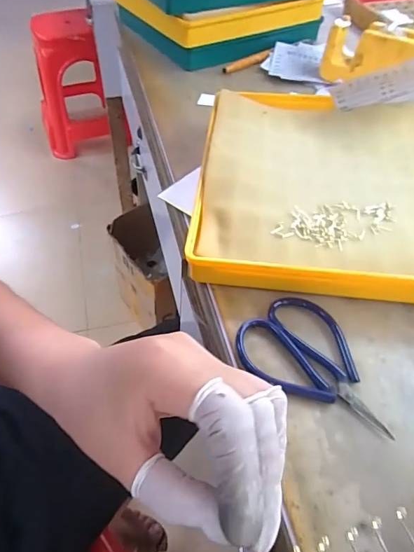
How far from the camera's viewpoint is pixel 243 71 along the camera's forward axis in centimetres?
61.5

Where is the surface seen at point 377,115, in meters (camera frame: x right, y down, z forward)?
(0.195, -0.185, 0.477)

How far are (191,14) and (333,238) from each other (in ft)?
1.385

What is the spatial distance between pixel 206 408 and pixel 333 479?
0.156 meters

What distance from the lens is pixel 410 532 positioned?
23.0 cm

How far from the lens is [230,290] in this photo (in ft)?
1.132

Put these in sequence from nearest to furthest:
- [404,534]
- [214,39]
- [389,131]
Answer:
[404,534], [389,131], [214,39]

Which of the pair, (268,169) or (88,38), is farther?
(88,38)

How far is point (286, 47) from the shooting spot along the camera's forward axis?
635 mm

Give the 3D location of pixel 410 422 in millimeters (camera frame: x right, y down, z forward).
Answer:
(136, 99, 278)

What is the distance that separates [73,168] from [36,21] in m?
0.556

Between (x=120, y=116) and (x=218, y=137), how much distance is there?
66.0 centimetres

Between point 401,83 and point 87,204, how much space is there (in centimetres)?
130.2

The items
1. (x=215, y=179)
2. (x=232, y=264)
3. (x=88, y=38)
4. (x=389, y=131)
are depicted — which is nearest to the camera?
(x=232, y=264)

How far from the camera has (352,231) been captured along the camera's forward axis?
0.360m

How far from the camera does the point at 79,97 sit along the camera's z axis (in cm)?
183.7

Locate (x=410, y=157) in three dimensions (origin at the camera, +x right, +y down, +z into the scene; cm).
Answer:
(20.5, -12.0, 42.2)

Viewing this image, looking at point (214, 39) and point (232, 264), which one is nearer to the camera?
point (232, 264)

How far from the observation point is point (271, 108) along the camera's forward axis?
0.479 metres

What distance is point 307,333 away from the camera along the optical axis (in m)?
0.318

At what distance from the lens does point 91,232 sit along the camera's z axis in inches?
60.67

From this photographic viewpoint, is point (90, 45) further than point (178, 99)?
Yes

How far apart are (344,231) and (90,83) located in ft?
5.693
